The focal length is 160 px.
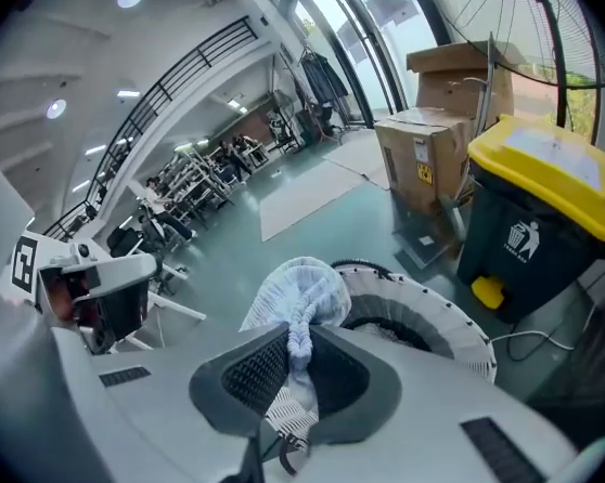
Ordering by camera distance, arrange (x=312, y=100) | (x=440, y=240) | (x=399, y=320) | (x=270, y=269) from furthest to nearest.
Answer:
(x=312, y=100), (x=270, y=269), (x=440, y=240), (x=399, y=320)

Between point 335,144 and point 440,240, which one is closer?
point 440,240

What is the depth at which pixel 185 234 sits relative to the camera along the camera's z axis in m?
2.950

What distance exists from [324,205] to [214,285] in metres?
1.243

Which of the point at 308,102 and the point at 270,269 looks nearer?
the point at 270,269

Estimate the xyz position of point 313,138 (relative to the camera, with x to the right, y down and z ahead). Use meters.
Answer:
(0.247, -2.228, 3.178)

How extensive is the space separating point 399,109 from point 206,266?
2.841 metres

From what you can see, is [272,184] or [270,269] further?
[272,184]

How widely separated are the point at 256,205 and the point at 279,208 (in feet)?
2.024

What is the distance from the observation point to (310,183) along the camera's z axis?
179.3 centimetres

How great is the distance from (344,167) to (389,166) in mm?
839

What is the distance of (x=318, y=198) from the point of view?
1.469 m

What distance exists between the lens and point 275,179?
8.643 ft

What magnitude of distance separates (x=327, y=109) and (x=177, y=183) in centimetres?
420.6

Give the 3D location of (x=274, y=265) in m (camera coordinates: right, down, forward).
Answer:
(-0.196, 0.174, 1.145)

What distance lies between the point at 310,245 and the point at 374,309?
2.255ft

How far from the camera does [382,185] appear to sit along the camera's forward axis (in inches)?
44.65

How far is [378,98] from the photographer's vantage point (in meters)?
1.581

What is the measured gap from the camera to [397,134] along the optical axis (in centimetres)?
63.9

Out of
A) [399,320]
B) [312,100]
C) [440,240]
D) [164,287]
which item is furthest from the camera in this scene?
[312,100]

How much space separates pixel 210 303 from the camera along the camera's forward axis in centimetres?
123.3

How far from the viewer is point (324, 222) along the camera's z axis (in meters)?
1.191

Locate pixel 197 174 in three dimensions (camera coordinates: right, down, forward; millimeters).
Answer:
(-2827, -1810, 3814)
